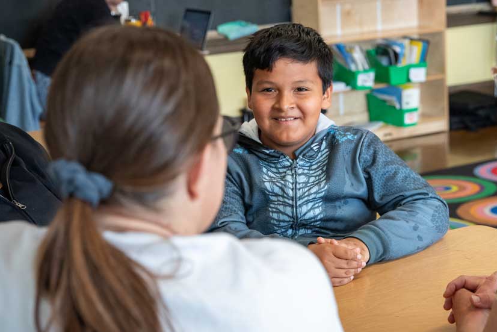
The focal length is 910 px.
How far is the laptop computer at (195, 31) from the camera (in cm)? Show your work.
Edge pixels: (208, 10), (199, 50)
Real size ≈ 23.7 cm
Apparent size = √((208 − 199)² + (50 − 10)²) = 41 px
Depth = focal length × real size ÷ apparent size = 910 × 23.7 ÷ 41 = 526.0 cm
